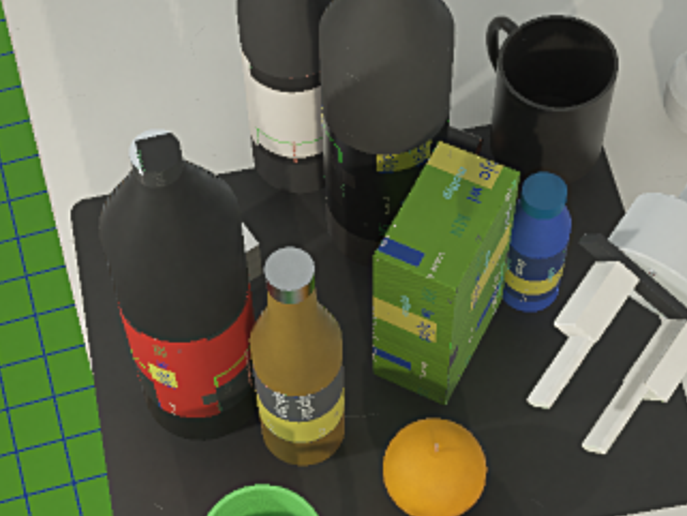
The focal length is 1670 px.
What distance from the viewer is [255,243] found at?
4.043ft

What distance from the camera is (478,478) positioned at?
3.718 ft

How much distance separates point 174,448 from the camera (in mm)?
1199

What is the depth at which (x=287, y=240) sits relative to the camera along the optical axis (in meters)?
1.285

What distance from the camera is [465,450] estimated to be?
1130 mm

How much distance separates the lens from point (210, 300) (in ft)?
3.391

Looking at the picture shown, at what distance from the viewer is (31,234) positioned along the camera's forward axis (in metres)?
2.161

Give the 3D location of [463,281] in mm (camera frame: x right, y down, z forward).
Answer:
(76, 15, 1076)

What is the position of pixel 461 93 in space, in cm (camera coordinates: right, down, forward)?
(9.3, -13.1, 135.2)

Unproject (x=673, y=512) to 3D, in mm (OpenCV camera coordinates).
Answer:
(227, 176, 1171)

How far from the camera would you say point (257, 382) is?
3.635 ft

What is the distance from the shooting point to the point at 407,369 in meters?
1.192
